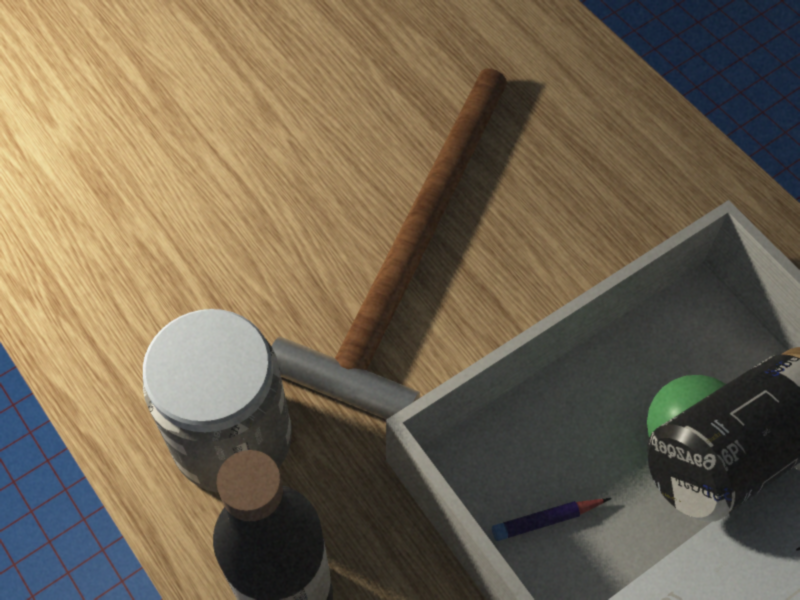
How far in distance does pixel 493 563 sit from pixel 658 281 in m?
0.266

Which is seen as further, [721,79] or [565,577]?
[721,79]

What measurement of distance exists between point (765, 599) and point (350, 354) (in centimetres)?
31.8

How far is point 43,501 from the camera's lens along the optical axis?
1.529 metres

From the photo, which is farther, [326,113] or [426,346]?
[326,113]

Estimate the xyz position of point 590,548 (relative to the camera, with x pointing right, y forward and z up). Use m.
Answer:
(0.129, 0.735, -0.168)

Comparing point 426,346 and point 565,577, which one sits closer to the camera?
point 565,577

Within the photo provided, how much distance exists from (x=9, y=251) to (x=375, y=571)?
380 mm

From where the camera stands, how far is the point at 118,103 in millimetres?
917

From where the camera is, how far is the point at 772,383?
2.181 ft

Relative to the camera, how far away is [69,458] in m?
1.560

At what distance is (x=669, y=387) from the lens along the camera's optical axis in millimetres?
737

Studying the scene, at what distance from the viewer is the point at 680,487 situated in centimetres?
65.1

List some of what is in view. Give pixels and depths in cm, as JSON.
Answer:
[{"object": "jar", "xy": [215, 393], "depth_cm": 65.7}, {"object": "pen", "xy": [544, 518], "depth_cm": 73.4}]

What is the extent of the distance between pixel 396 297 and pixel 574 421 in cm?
15.8

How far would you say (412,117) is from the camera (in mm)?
912

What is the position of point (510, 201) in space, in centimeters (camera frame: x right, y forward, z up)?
(8.9, 87.3, 7.9)

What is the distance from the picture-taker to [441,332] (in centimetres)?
81.6
